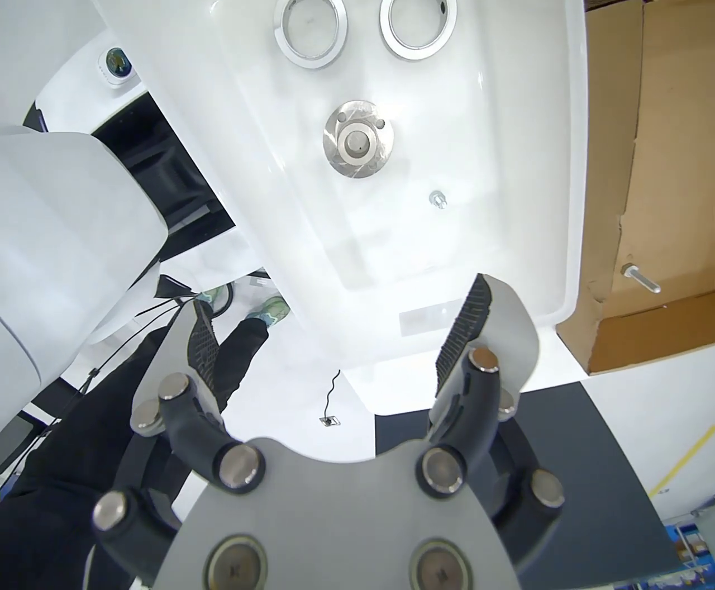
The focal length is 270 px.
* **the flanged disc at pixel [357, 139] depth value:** 215 mm
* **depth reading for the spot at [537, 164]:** 216 mm
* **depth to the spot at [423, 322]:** 333 mm
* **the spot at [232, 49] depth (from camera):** 185 mm
